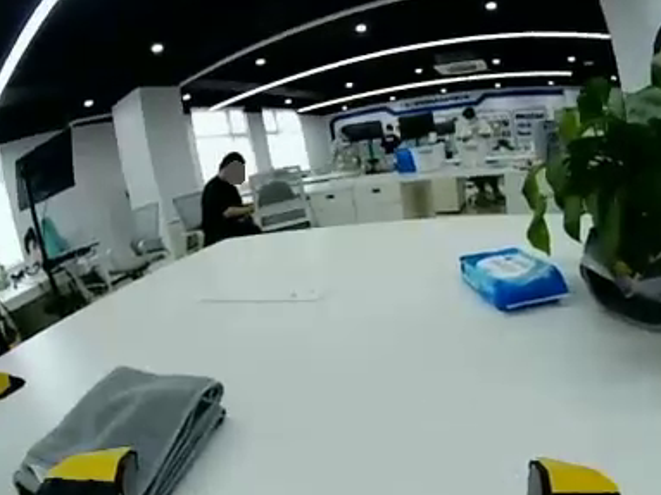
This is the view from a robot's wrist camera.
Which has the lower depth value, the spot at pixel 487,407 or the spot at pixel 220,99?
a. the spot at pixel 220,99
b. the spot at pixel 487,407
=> b
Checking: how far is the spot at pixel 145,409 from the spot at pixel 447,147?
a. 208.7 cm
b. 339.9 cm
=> b
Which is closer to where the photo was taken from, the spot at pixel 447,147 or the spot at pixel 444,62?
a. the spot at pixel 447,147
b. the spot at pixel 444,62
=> a
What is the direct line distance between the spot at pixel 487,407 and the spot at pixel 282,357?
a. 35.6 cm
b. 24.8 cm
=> b
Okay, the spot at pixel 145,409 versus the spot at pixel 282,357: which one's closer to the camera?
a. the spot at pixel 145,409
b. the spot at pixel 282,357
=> a
